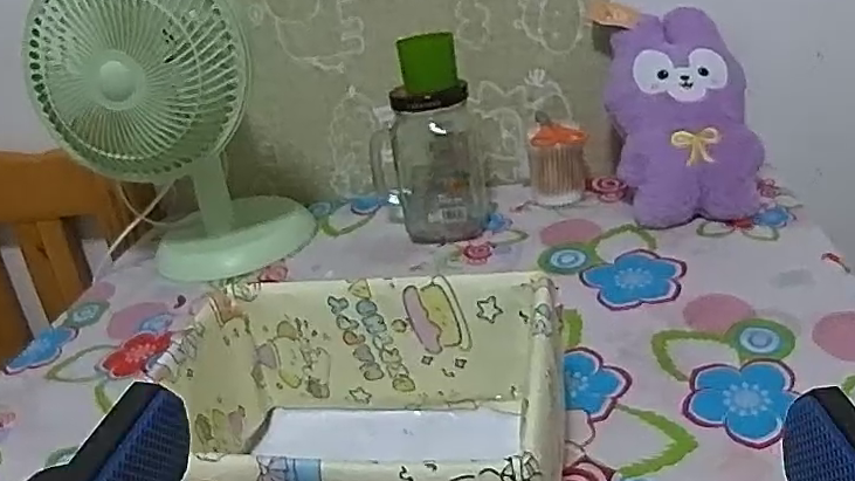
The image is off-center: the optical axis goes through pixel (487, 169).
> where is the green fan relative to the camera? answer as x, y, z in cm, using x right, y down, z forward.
(-28.4, -10.8, 53.3)
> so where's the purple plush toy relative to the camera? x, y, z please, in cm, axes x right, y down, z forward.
(17.6, -9.3, 64.6)
